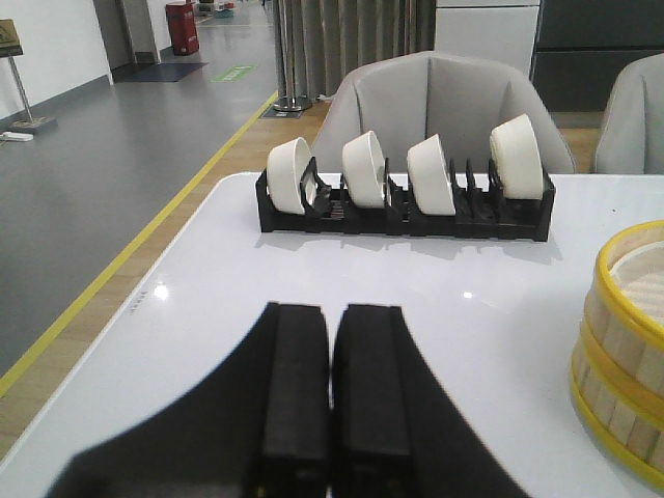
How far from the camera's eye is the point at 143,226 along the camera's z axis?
2504 millimetres

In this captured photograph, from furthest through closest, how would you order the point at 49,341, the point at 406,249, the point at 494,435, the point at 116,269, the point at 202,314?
the point at 116,269, the point at 49,341, the point at 406,249, the point at 202,314, the point at 494,435

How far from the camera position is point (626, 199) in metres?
0.790

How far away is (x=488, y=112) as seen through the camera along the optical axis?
982mm

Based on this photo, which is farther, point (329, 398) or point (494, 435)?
point (494, 435)

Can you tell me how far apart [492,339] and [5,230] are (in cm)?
267.6

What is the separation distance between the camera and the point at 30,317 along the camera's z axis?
1911 mm

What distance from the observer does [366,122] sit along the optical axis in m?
1.018

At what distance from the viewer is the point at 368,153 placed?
70.6cm

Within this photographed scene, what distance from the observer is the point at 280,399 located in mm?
81

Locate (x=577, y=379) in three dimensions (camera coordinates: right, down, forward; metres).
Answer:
(0.215, 0.135, 0.452)

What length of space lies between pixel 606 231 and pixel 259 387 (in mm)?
739

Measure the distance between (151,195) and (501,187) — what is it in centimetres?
244.5

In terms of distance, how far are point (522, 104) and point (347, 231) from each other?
0.460 metres

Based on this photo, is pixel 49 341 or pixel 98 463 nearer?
pixel 98 463

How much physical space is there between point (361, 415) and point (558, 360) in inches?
19.20

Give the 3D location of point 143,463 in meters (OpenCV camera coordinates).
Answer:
(-0.023, 0.029, 0.063)

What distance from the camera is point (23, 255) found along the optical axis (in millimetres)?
2315

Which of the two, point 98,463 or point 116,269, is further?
point 116,269

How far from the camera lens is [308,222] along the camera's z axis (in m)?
0.737

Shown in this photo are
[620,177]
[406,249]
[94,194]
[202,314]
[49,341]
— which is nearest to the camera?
[202,314]

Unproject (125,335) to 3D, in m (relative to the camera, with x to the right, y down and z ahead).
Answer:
(-0.228, 0.120, 0.562)

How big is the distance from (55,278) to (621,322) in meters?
2.234
